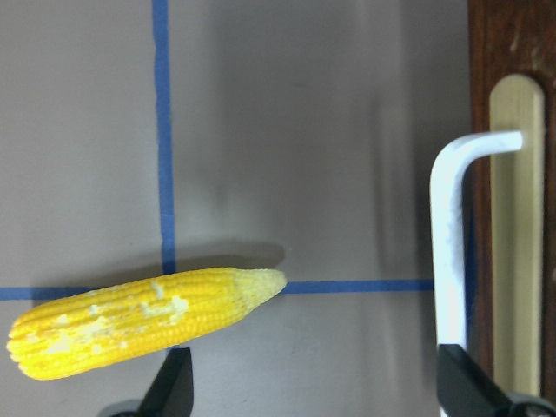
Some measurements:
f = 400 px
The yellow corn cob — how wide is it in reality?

4.7cm

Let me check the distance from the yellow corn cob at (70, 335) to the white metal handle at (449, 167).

24.5cm

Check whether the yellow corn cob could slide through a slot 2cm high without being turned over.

no

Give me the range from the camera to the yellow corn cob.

25.8cm

